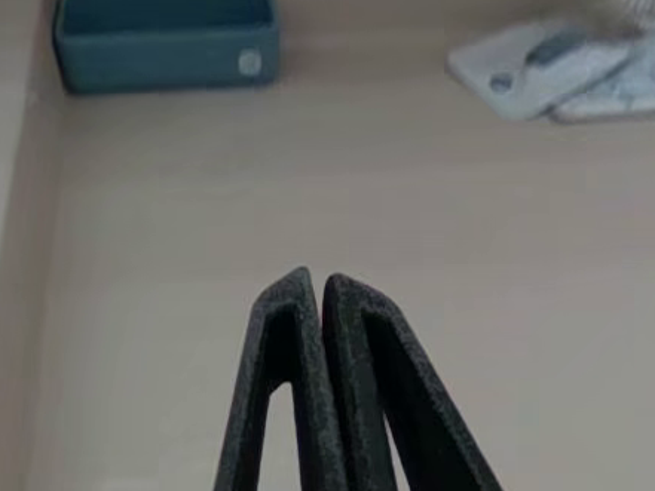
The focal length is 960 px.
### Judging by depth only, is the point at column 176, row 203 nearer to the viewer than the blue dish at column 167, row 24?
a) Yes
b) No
a

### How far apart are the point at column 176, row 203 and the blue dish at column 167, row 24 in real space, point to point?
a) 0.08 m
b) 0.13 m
b

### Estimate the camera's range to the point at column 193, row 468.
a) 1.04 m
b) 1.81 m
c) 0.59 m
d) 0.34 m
d

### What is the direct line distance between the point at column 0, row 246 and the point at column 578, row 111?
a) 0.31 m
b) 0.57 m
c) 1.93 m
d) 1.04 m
a

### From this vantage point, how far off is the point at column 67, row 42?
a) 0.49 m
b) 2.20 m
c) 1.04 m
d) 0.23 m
a

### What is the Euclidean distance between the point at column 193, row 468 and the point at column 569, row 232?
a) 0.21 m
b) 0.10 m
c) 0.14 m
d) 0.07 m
a

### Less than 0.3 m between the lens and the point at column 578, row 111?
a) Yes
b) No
b

